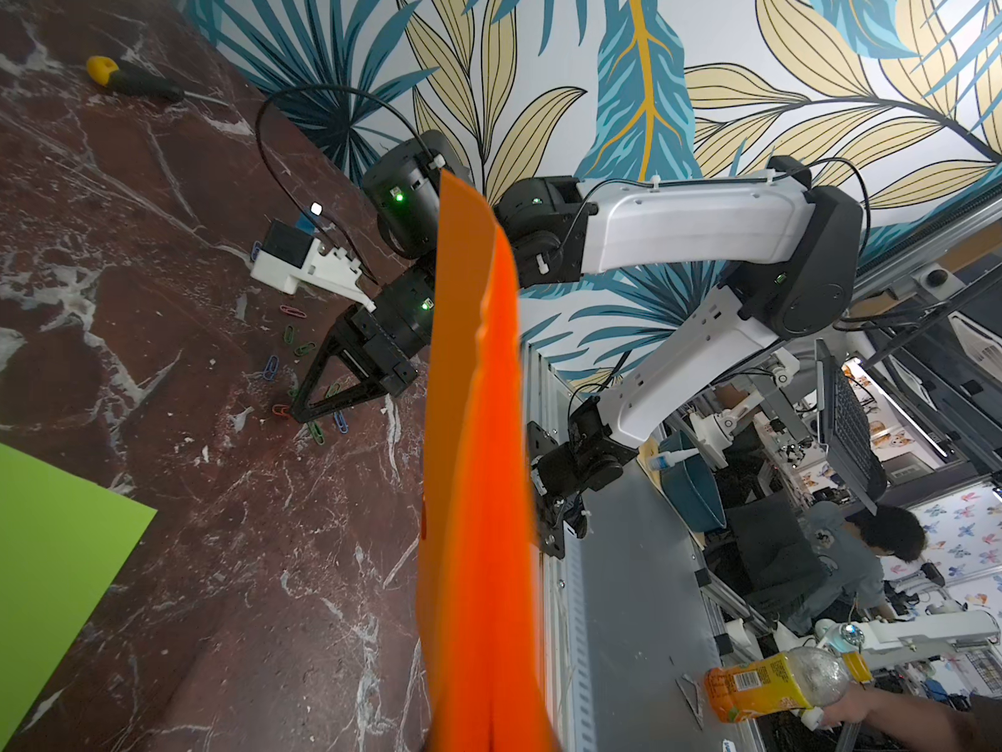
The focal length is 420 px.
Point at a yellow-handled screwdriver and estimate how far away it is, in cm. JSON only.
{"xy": [115, 74], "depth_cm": 39.9}
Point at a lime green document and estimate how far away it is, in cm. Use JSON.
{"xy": [10, 541], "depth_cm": 21.6}
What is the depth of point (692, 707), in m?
0.589
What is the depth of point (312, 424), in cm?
38.7
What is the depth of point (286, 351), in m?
0.407
